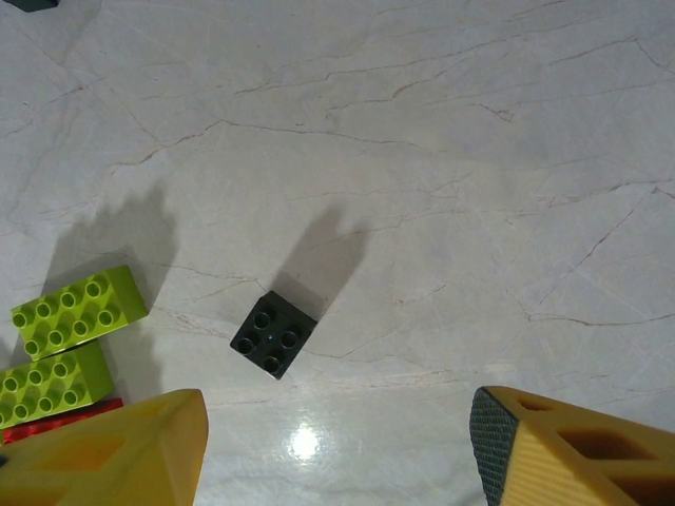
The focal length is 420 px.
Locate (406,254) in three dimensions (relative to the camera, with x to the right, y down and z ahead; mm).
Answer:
(38, 0, 214)

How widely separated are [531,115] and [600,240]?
7.0 cm

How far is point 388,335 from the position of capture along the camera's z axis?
220 mm

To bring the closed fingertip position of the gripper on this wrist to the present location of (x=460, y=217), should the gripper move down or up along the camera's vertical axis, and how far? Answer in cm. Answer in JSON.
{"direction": "up", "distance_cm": 5.4}

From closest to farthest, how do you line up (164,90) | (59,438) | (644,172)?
1. (59,438)
2. (644,172)
3. (164,90)

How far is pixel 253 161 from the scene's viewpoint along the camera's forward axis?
219mm

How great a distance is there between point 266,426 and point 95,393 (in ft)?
0.318

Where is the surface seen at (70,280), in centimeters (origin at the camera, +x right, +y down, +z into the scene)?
(-15.3, 1.6, 24.0)

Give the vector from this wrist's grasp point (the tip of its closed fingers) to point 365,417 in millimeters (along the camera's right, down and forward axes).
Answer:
(17, 55, 134)

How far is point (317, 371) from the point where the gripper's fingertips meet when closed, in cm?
13.8

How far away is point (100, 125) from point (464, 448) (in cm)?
26.6

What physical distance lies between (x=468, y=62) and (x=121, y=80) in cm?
18.2

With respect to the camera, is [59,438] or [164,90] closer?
[59,438]

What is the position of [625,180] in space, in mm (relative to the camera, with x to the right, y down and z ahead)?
(141, -35, 197)

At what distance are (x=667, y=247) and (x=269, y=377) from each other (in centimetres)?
21.2

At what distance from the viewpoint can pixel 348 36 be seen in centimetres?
20.6

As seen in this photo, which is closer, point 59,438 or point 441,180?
point 59,438

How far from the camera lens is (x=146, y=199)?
229mm

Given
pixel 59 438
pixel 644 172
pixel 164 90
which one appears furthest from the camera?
pixel 164 90

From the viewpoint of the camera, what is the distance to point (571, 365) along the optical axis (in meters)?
0.210

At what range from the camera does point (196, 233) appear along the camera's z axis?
227 millimetres

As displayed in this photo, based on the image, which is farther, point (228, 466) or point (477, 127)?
point (228, 466)

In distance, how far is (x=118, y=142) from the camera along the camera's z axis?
0.227m

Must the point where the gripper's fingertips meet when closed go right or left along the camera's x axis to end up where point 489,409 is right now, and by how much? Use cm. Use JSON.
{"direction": "right", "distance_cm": 3.0}

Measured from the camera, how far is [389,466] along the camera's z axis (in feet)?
0.748

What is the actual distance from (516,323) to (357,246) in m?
0.090

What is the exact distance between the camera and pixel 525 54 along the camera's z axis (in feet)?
0.645
